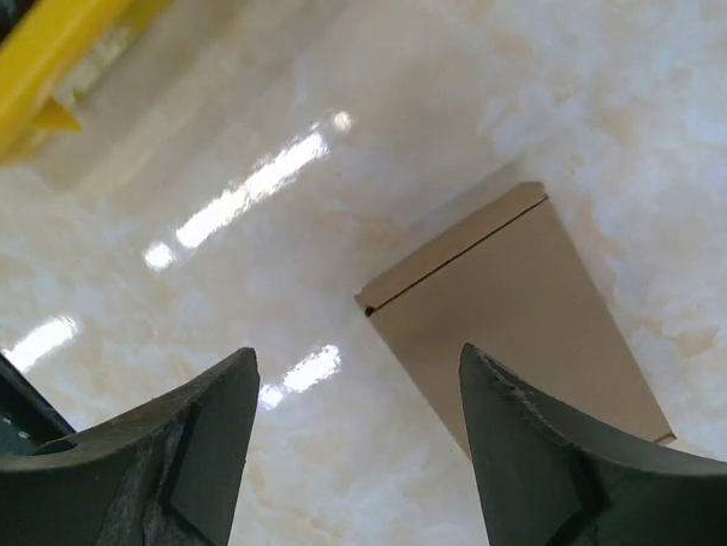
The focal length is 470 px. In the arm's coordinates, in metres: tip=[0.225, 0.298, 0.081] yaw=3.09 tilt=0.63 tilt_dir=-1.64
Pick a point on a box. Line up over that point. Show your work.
Box: pixel (516, 325)
Going straight down, the gripper lands at: (358, 306)
Error right in the picture ≈ 0.062 m
Error up in the picture ≈ -0.001 m
Picture right, in the arm's axes = (cos(yaw), sin(yaw)) = (cos(3.09), sin(3.09)) = (-0.999, 0.052)
Picture up, in the arm's axes = (-sin(yaw), cos(yaw)) = (-0.052, -0.999)
Move = error right · picture right + error up · picture up = 0.062 · (-0.999, 0.052) + (-0.001) · (-0.052, -0.999) = (-0.062, 0.004) m
New position = tip + move = (0.225, 0.298) + (-0.062, 0.004) = (0.163, 0.302) m
Length of the move = √((-0.062)² + 0.004²) = 0.062 m
Lined up before the move (within 0.02 m)? 0.062 ≥ 0.02, so no
